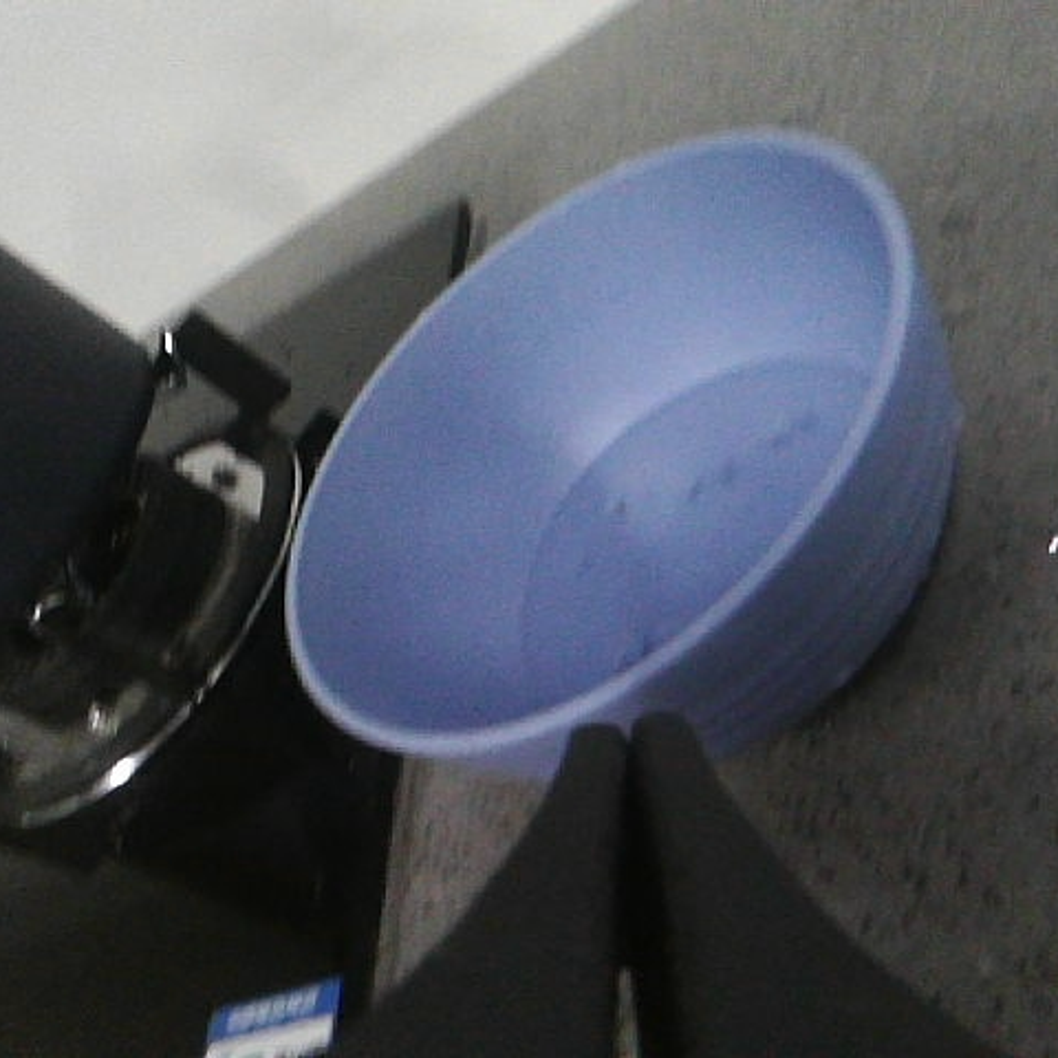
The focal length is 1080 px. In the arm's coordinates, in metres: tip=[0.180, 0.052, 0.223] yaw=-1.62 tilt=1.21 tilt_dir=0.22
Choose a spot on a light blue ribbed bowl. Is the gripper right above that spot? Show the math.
Light blue ribbed bowl: pixel (627, 463)
Where the gripper would land: (985, 1026)
Offset right in the picture ≈ -0.048 m
Offset up in the picture ≈ 0.139 m
Picture right, in the arm's axes = (cos(yaw), sin(yaw)) = (cos(-1.62), sin(-1.62)) = (-0.049, -0.999)
Picture up, in the arm's axes = (-sin(yaw), cos(yaw)) = (0.999, -0.049)
Move = offset right · picture right + offset up · picture up = -0.048 · (-0.049, -0.999) + 0.139 · (0.999, -0.049) = (0.141, 0.041) m
Target = tip + move = (0.180, 0.052) + (0.141, 0.041) = (0.321, 0.093) m
Length of the move = √(0.141² + 0.041²) = 0.147 m
Lined up (within 0.02 m)? 0.147 ≥ 0.02, so no
